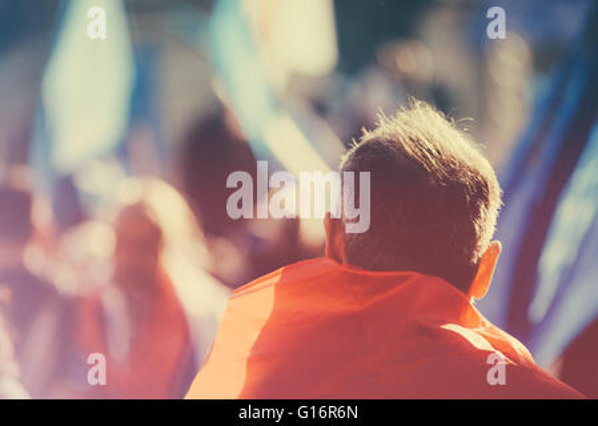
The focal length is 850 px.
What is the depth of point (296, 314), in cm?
91.8
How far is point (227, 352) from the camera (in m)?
0.920
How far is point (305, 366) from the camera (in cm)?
87.4
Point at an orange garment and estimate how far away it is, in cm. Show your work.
Location: (362, 341)
Opposite edges: (219, 333), (578, 394)
Span in the image = sqrt((578 - 219)**2 + (394 - 333)**2) = 364 px
True span ~ 38.0 cm
Depth = focal length * true span / span in the image = 850 * 38.0 / 364 = 88.7 cm
